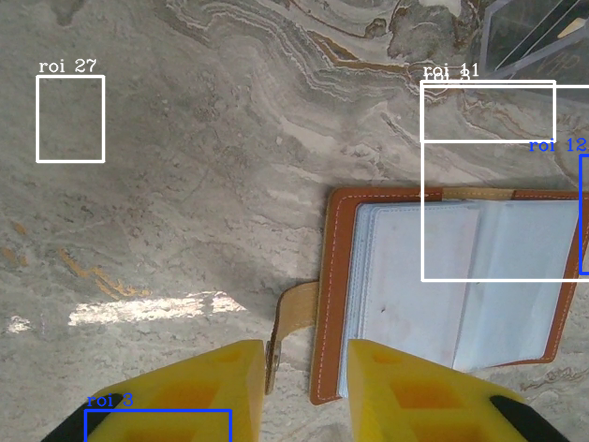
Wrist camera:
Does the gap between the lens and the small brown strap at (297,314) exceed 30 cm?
No.
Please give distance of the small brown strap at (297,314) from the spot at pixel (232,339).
The estimated distance from the spot at pixel (232,339) to the small brown strap at (297,314) is 2.9 cm.
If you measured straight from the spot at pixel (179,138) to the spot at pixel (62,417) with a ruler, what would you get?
Going straight from the spot at pixel (179,138) to the spot at pixel (62,417) covers 11.1 cm.
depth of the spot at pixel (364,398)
In camera coordinates, the spot at pixel (364,398) has a depth of 6.9 cm.
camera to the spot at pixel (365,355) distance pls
The camera is separated from the spot at pixel (365,355) by 7.8 cm.
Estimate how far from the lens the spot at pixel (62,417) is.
The depth of the spot at pixel (62,417) is 13.5 cm.
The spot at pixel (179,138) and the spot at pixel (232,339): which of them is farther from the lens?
Seen from the camera, of the spot at pixel (179,138) and the spot at pixel (232,339) the further one is the spot at pixel (232,339).
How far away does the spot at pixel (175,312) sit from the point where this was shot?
The distance from the camera to the spot at pixel (175,312) is 14.0 cm.
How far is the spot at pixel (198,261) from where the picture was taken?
The z-distance from the camera to the spot at pixel (198,261) is 13.8 cm.
